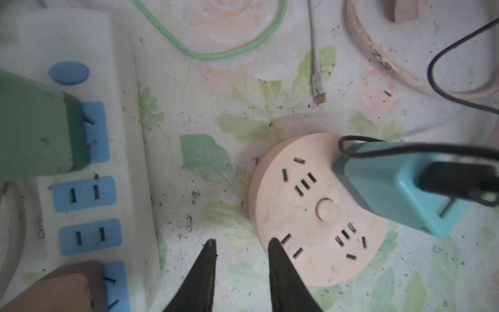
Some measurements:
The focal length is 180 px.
1. how do i move the hand so it points straight at the green adapter seen at x=35, y=129, left/right and up/down
Report lengths in centimeters. Answer in a sentence.
The alignment correction needed for the green adapter seen at x=35, y=129 in the tool frame is 8.9 centimetres left and 6.1 centimetres up.
2. The round pink socket hub seen at x=311, y=216 or the white power strip seen at x=125, y=171: which one is nearer the fingertips? Answer in a sentence.
When the round pink socket hub seen at x=311, y=216 and the white power strip seen at x=125, y=171 are compared by distance to the fingertips, the closer is the round pink socket hub.
3. how far ahead of the gripper tips is the green adapter seen at x=35, y=129 along its axis
Report lengths in centimeters. Answer in a sentence.
The gripper's remaining advance to be level with the green adapter seen at x=35, y=129 is 1.1 centimetres.
